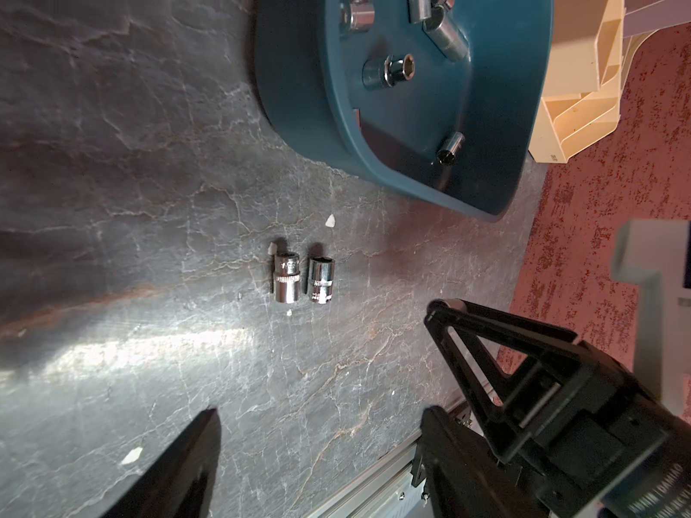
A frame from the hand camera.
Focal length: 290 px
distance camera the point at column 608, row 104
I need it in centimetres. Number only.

42.6

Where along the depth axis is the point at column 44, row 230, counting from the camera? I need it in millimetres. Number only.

92

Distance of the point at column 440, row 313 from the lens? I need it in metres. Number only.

0.193

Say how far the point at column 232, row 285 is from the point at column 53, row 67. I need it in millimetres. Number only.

103

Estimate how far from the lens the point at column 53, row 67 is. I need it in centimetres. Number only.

8.6

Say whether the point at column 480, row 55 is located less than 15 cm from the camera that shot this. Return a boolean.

false

